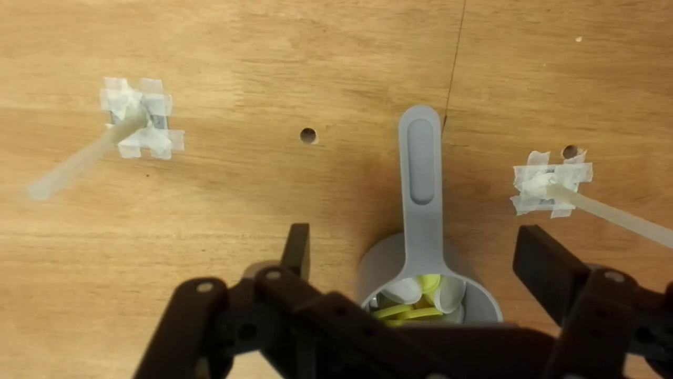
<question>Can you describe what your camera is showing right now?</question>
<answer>A grey scoop holding yellow and white pieces sits on a wooden surface between two pale sticks taped down, with black gripper parts along the bottom of the view.</answer>
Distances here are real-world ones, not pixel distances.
<question>What distance is there between pixel (142,160) and pixel (646,303)?</question>
<answer>Around 0.251 m</answer>
<question>What's the distance from my viewpoint to pixel (601,72)?</question>
<answer>Around 0.216 m</answer>
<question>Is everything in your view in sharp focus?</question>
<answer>No, it's slightly soft and blurry.</answer>
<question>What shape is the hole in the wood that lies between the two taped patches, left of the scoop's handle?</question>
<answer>Round.</answer>
<question>As seen in the photo, which lies farther from the camera: pixel (646,303) or the pale tube @ (88,157)?</question>
<answer>The pale tube @ (88,157)</answer>
